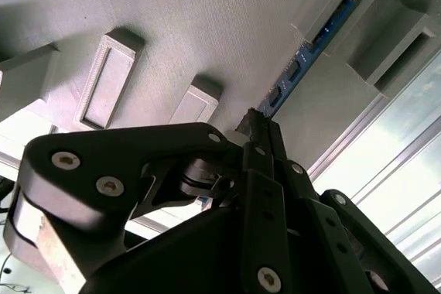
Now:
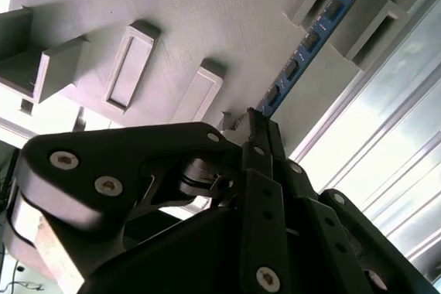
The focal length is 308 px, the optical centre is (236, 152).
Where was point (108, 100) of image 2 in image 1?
[82, 120]
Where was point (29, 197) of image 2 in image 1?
on the gripper
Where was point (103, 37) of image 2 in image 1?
[75, 46]
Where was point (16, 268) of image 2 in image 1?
[3, 270]
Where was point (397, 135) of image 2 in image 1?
[418, 163]
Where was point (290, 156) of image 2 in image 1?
hidden
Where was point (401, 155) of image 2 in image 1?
[419, 186]
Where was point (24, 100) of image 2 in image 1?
out of view
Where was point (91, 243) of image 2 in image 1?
on the gripper
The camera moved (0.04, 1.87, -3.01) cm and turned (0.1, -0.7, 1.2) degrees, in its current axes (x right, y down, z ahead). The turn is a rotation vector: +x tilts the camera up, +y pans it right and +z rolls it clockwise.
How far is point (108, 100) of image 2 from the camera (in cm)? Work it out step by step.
Same point in image 1: (82, 120)
Lens distortion: small
Without the rotation = (82, 120) rotated by (-0.1, 0.7, -1.2) degrees = (86, 124)
Disparity in y = 124 - 100 = 24 px
Pixels from centre = 124 - 152 = -28 px
Depth = (focal length · move down - pixels from centre · move ahead) / disparity = (308 · 1.87 - (-28) · (-3.01)) / 24 = (575.96 - 84.28) / 24 = 491.68 / 24 = 20.5 cm
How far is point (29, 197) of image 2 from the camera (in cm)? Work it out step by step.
Same point in image 1: it moves with the camera, so can't triangulate
Depth by eye ≈ 7.2 cm
